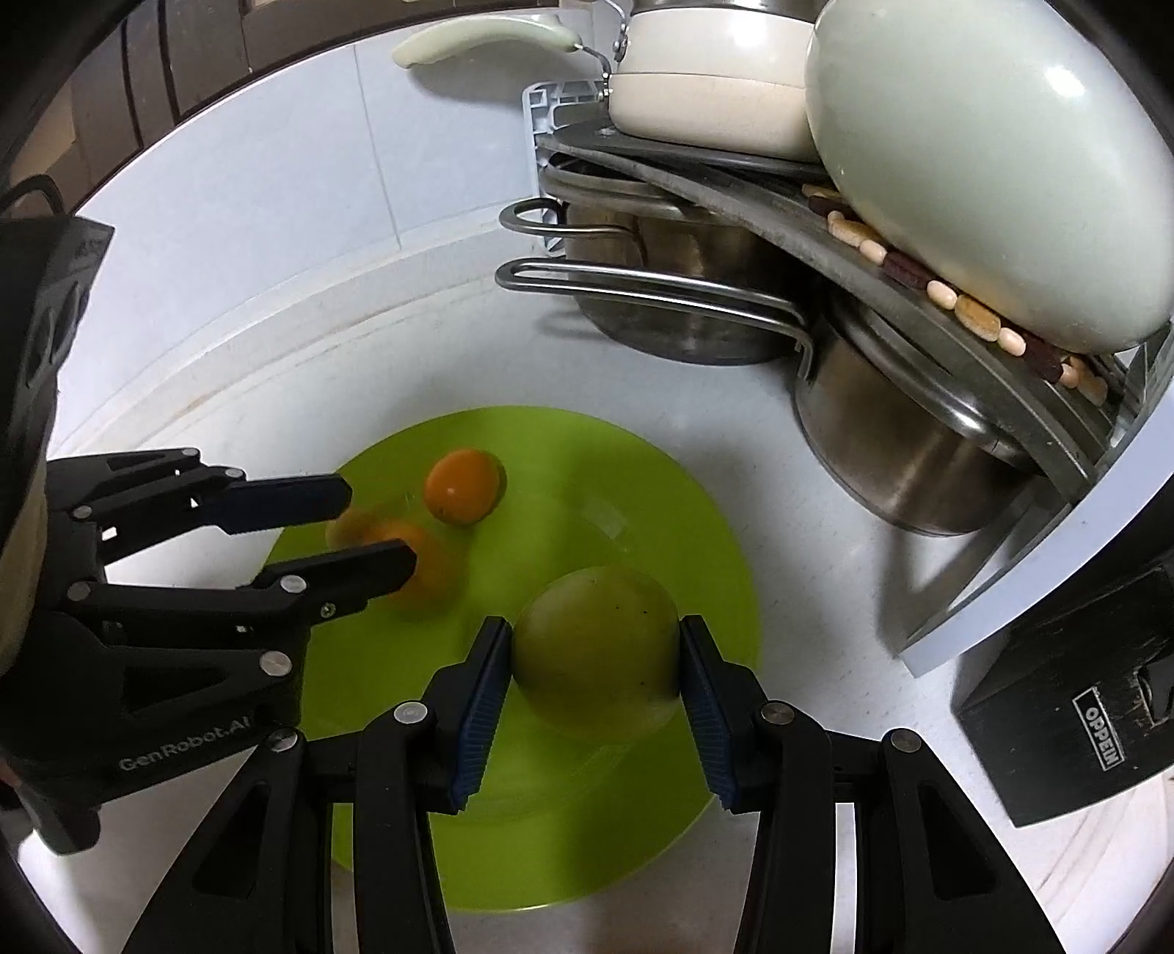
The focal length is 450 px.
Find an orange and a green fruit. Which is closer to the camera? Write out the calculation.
Orange: pixel (462, 485), depth ≈ 18.8 cm
Green fruit: pixel (596, 641), depth ≈ 10.1 cm
Compare the depths: 10.1 < 18.8
Answer: green fruit
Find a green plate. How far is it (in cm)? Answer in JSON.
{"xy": [560, 820], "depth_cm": 12.6}
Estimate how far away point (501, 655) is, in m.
0.106
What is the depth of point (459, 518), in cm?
19.2
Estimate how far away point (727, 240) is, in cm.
19.6
